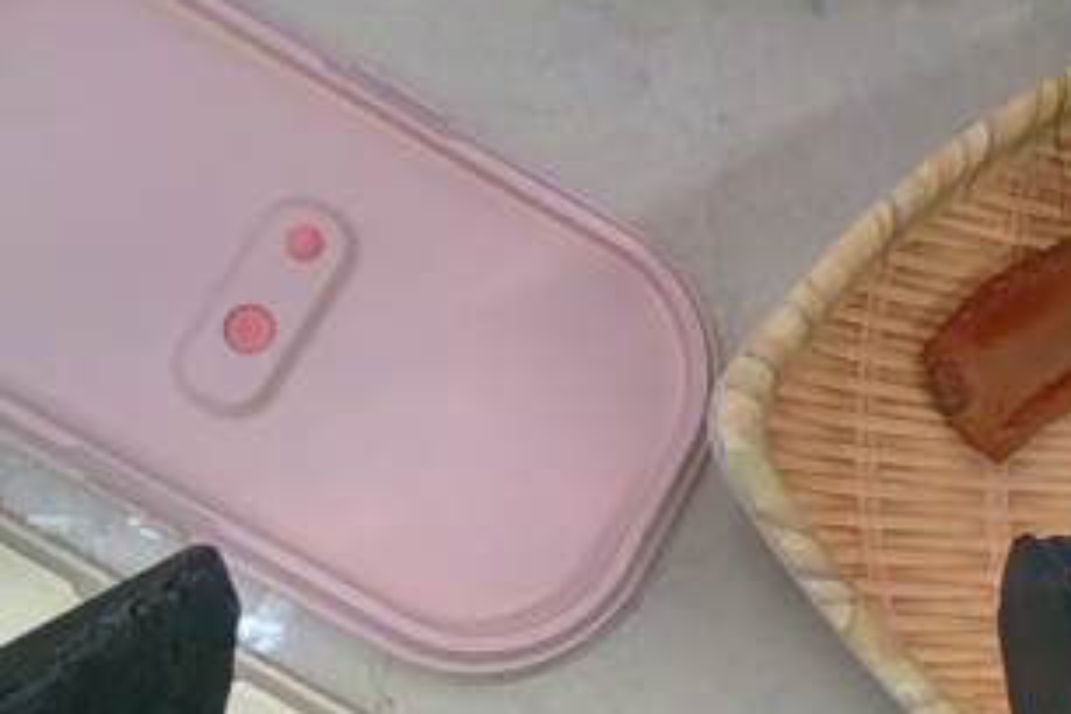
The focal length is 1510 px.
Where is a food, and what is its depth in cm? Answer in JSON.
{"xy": [1065, 320], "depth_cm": 31.3}
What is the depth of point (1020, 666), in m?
0.141
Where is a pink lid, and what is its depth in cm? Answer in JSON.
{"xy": [159, 239], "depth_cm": 30.8}
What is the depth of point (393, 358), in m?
0.314
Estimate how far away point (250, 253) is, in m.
0.311
